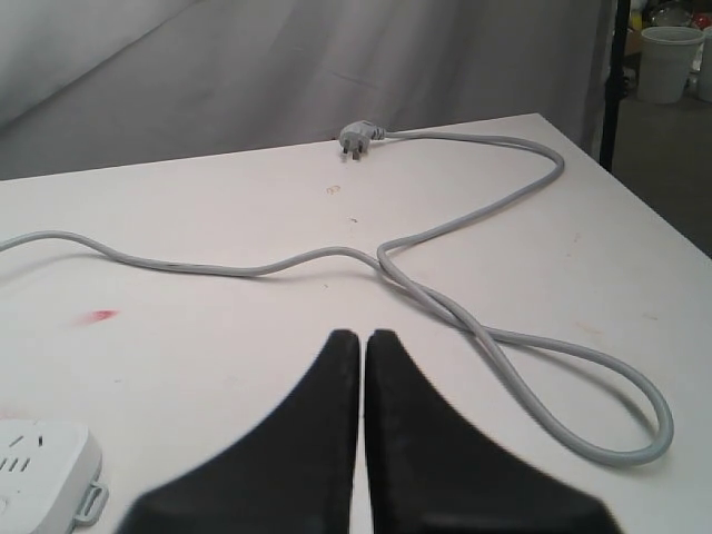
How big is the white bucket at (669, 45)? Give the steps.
Physical span ≈ 32.5 cm
Edge pixels: (667, 102), (673, 27)
Span in pixels = √((673 - 667)² + (102 - 27)²) = 75 px
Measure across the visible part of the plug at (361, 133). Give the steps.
Physical span ≈ 4.8 cm
Edge pixels: (342, 150), (373, 124)
Span in pixels = √((373 - 342)² + (150 - 124)²) = 40 px
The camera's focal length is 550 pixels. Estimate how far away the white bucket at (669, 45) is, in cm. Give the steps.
Depth = focal length × physical span / span in pixels = 550 × 32.5 / 75 = 238.3 cm
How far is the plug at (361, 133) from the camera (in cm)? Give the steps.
Depth = focal length × physical span / span in pixels = 550 × 4.8 / 40 = 66.0 cm
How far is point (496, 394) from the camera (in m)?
0.333
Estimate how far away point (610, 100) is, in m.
0.971
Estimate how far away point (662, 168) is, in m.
1.947
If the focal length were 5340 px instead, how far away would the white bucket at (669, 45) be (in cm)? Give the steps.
Depth = focal length × physical span / span in pixels = 5340 × 32.5 / 75 = 2314.0 cm
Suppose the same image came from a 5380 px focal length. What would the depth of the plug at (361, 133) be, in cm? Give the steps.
Depth = focal length × physical span / span in pixels = 5380 × 4.8 / 40 = 645.6 cm
